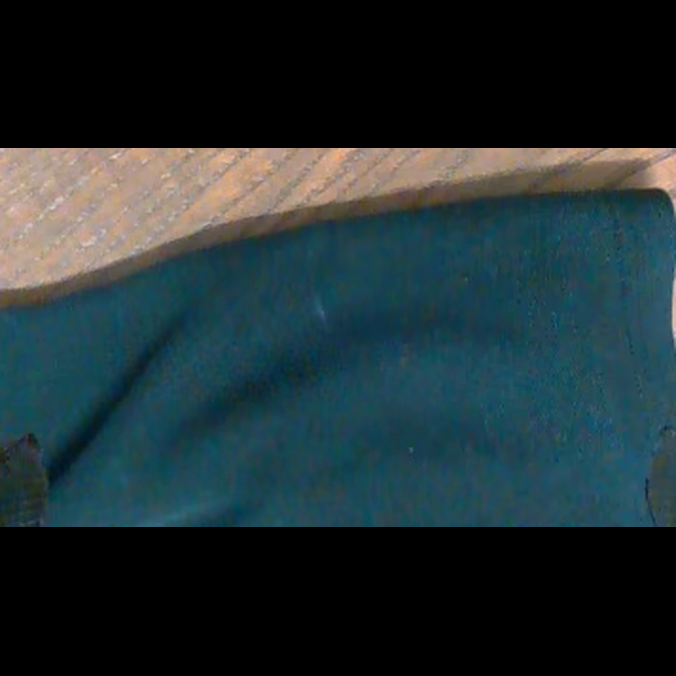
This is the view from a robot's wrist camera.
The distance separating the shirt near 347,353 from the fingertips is 12.7 cm.
